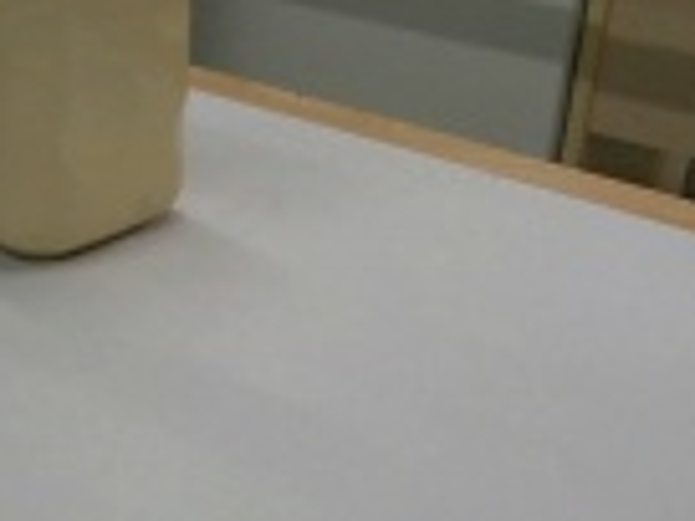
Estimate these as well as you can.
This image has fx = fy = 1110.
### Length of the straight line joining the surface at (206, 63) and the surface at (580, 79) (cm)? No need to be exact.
66 cm.

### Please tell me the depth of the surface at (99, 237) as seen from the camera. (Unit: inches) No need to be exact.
15 in.

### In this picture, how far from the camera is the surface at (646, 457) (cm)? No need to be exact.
30 cm.

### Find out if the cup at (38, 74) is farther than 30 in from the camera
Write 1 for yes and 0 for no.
0

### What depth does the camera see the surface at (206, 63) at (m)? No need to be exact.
1.91 m.

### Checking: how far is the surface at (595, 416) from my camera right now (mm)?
319 mm.

